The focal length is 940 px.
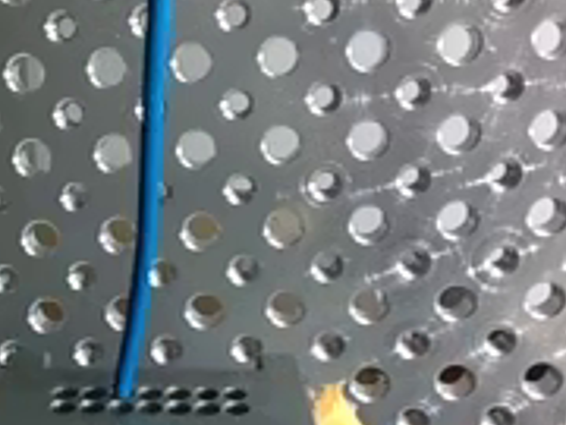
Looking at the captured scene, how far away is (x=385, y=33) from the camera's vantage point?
224mm

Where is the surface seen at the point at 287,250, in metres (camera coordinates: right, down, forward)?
(0.001, 0.009, 0.232)

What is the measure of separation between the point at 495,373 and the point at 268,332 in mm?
56

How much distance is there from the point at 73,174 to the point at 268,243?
0.050 metres

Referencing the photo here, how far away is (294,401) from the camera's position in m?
0.119

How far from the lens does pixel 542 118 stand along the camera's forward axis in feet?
0.753

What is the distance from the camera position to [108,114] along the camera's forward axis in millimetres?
224

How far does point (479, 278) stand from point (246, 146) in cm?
6.4

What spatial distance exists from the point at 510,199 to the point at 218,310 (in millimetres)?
73

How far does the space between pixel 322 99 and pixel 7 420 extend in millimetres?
136

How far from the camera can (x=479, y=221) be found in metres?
0.233

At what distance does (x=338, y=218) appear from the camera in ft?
0.759

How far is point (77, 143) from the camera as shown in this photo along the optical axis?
0.225m

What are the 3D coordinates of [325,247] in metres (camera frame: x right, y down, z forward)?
(0.010, 0.008, 0.232)

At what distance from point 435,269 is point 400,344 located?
0.068 ft

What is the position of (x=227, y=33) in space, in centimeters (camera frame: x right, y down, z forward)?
(-1.3, -4.1, 22.2)

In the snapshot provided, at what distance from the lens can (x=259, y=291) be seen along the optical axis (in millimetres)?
233

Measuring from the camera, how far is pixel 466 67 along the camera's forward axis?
0.226m
